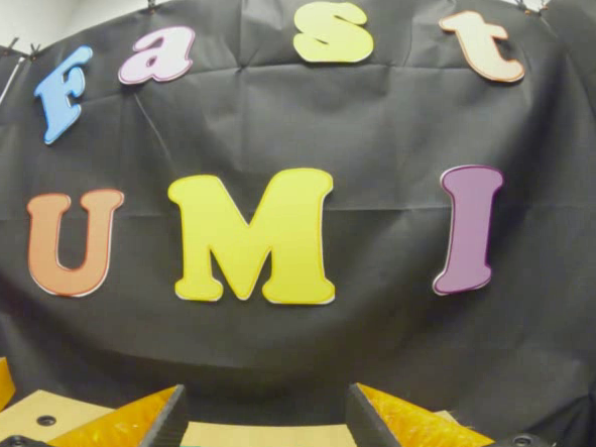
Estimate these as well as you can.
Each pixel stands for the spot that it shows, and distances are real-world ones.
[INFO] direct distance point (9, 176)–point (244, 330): 0.858m
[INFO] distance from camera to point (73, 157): 0.734m
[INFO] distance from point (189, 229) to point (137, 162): 0.238m
